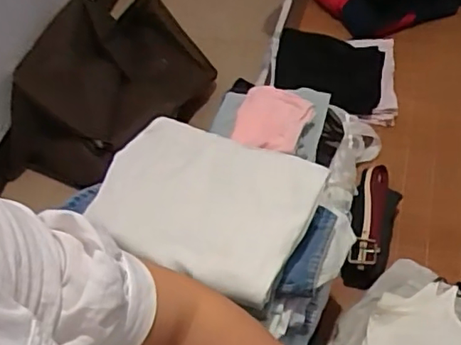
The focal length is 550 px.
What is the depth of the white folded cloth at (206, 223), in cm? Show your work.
Edge pixels: (114, 158), (299, 243)
Physical size: about 26.9 cm
Apparent size = sqrt((299 - 114)^2 + (243 - 158)^2) = 204 px
Depth = focal length * physical size / apparent size = 550 * 26.9 / 204 = 72.5 cm
